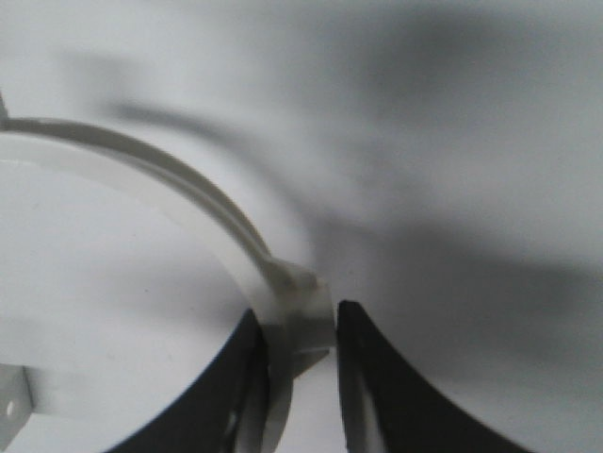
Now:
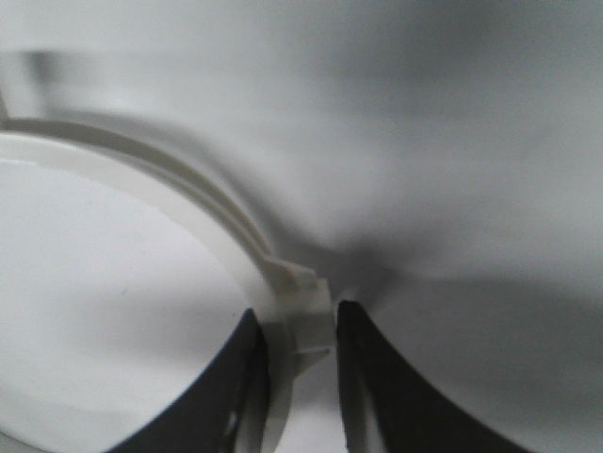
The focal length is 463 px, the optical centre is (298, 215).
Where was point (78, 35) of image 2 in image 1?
out of view
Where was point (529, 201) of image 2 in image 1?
[376, 157]
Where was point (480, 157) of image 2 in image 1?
[340, 116]
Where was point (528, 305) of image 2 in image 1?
[374, 244]
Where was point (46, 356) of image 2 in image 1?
out of view
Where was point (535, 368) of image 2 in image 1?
[380, 298]
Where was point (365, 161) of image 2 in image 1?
[247, 111]
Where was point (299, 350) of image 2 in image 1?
on the gripper
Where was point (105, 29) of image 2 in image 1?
out of view
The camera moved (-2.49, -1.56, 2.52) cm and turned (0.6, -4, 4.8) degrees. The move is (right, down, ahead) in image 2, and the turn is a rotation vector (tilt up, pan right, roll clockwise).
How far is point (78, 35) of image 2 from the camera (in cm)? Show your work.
Match in image 1: out of view, so can't triangulate
Estimated depth ≈ 11.1 cm
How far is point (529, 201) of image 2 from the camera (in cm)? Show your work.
Match in image 1: (376, 157)
Lens distortion: small
Corrected for the turn = (376, 157) rotated by (-0.6, 4, -4.8) degrees = (404, 153)
Shift in x = 404 - 529 = -125 px
Pixels from centre = 404 - 298 = 106 px
Depth = (focal length * move right - pixels from centre * move ahead) / shift = (463 * (-2.49) - 106 * 2.52) / (-125) = (-1152.87 - 267.12) / (-125) = -1419.99 / (-125) = 11.4 cm
